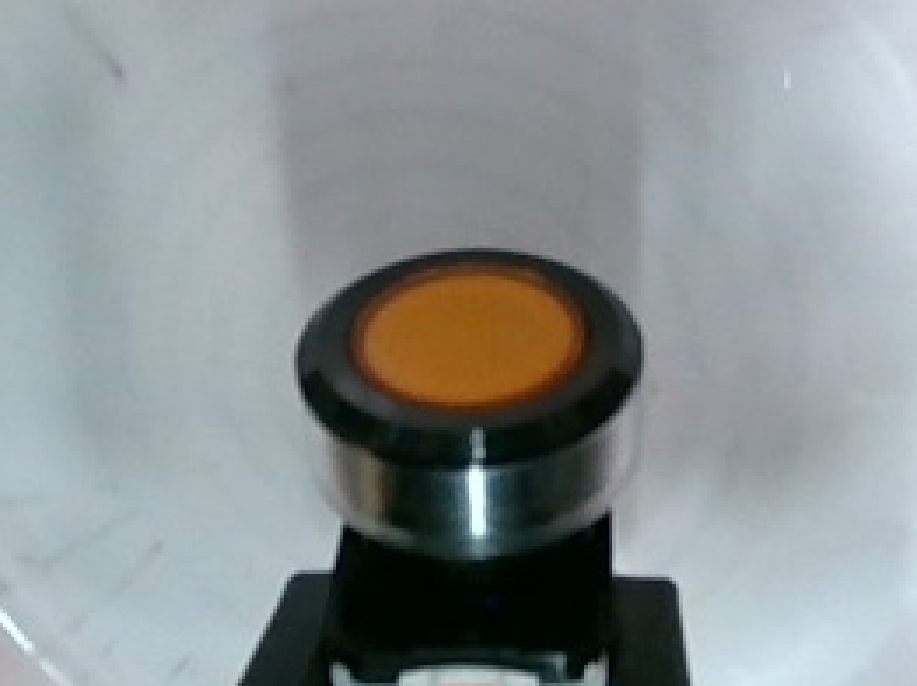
Planning a pinch grasp on the cap face-on at <467, 376>: how wide is it? 3.0 cm
How far is the cap face-on at <467, 376> from where the picture was taken? 13.1 cm
